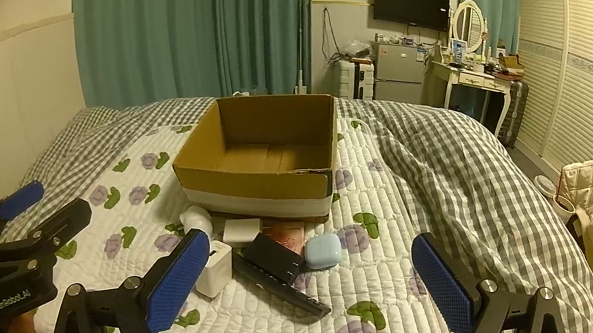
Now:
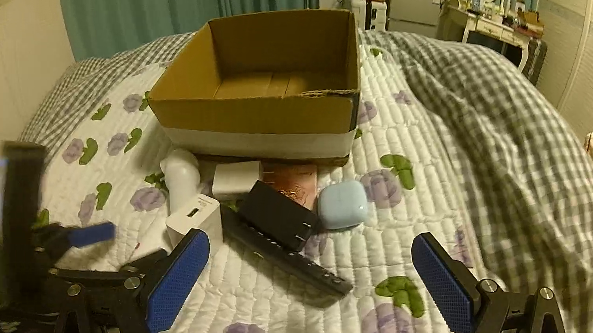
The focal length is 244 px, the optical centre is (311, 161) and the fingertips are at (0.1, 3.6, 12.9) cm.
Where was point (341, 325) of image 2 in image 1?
out of view
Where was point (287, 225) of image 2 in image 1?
[280, 264]
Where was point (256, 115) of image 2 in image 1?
[259, 186]
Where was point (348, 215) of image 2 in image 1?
[327, 259]
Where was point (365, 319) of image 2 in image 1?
[339, 331]
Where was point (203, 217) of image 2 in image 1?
[218, 258]
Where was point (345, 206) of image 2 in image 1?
[324, 252]
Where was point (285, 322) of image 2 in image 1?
out of view
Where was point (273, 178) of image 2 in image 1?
[270, 231]
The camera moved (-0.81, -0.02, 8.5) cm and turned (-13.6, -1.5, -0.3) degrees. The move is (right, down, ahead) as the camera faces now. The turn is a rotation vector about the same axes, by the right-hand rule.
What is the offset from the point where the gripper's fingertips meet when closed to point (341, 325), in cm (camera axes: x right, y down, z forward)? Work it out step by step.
Match in image 1: out of view, so can't triangulate
Depth ≈ 15.8 cm
Right of the camera ≈ 2.3 cm
Down from the camera ≈ 12.8 cm
From the fingertips = (right, down, depth) - fingertips = (2.3, 12.8, 15.8) - (0.1, 3.6, 12.9) = (2.2, 9.2, 2.9) cm
Between the fingers? no
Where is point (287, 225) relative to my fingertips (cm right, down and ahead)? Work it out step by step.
Match in image 1: (280, 264)
Lens distortion: too large to triangulate
Depth ≈ 20.0 cm
Right of the camera ≈ -2.1 cm
Down from the camera ≈ 5.4 cm
From the fingertips = (right, down, depth) - fingertips = (-2.1, 5.4, 20.0) - (0.1, 3.6, 12.9) = (-2.2, 1.8, 7.1) cm
Between the fingers? no
